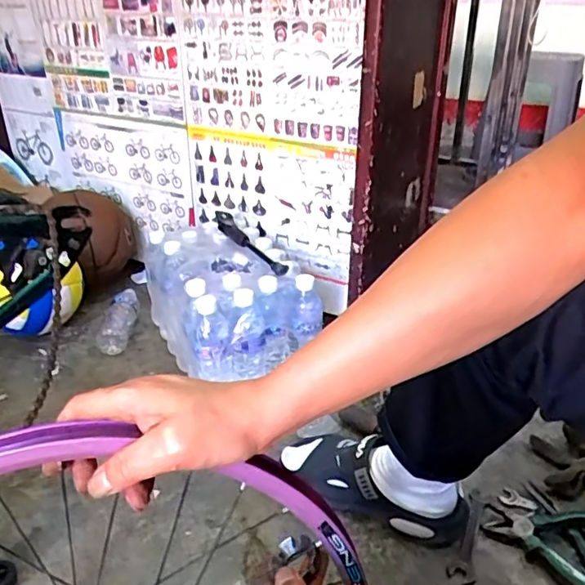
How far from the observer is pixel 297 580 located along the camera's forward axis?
0.38m

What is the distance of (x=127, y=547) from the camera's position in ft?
2.33

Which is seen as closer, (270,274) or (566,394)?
(566,394)

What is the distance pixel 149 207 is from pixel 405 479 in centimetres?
91.6

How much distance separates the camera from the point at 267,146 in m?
1.11

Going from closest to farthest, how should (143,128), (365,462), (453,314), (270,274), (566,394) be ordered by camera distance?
(453,314)
(566,394)
(365,462)
(270,274)
(143,128)

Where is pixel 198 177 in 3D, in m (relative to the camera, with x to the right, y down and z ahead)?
(-0.209, -0.257, 1.229)

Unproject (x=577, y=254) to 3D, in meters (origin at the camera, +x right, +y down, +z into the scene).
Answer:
(0.172, -0.023, 0.332)

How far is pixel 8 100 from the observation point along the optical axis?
4.559ft

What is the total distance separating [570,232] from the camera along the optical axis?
12.85 inches

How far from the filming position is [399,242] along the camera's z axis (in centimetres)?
129.9

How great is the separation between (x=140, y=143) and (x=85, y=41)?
231 millimetres

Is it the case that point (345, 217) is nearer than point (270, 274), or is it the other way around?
point (270, 274)

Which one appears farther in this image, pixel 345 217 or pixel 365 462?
pixel 345 217

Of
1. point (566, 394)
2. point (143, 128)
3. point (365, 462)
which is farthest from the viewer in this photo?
point (143, 128)

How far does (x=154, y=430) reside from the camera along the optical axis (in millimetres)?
339

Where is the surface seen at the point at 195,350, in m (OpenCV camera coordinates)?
(-0.163, 0.097, 0.922)

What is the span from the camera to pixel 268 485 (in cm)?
38.4

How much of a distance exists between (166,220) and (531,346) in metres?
1.09

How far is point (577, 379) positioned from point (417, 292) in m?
0.14

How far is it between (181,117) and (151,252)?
309 millimetres

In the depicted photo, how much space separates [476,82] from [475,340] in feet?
6.35

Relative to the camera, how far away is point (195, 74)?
110.3 cm
